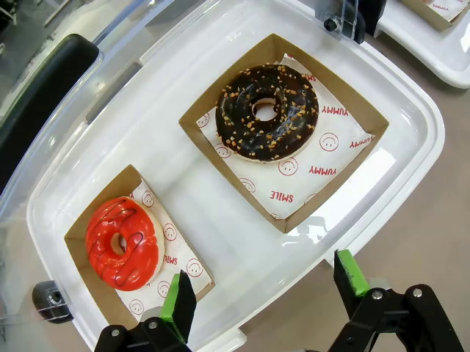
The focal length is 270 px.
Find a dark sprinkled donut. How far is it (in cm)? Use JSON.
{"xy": [263, 141], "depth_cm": 21.8}
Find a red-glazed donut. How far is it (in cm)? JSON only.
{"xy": [128, 270], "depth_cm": 23.5}
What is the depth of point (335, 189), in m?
0.221
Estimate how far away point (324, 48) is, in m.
0.250
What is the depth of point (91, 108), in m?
0.286
